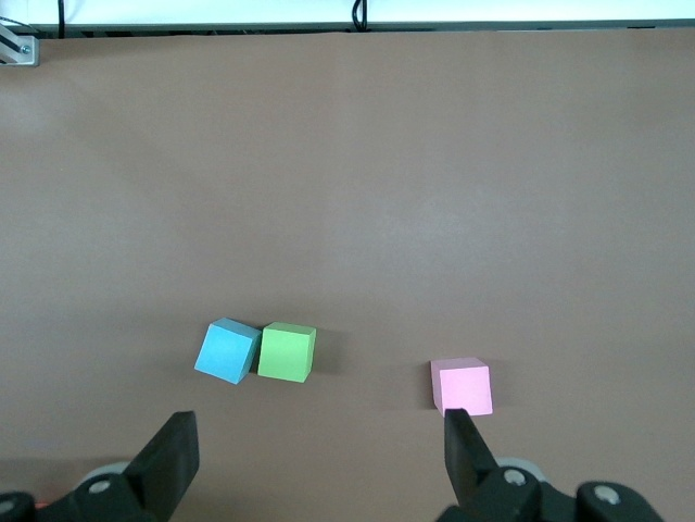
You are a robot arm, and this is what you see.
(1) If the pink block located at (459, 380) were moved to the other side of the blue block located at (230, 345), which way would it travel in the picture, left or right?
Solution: left
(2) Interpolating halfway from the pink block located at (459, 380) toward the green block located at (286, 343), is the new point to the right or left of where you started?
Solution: left
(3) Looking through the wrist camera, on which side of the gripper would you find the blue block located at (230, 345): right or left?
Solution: left
